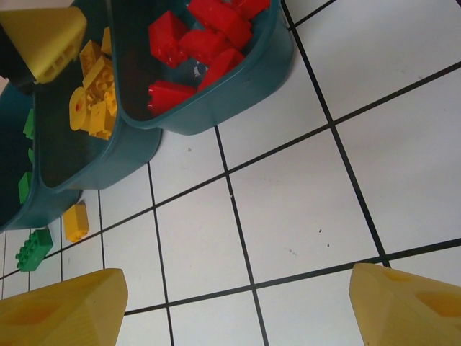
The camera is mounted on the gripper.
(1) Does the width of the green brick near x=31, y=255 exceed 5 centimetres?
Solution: No
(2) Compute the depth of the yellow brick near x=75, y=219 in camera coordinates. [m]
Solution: 0.368
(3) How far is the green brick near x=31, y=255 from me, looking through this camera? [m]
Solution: 0.411
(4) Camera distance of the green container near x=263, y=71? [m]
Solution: 0.207
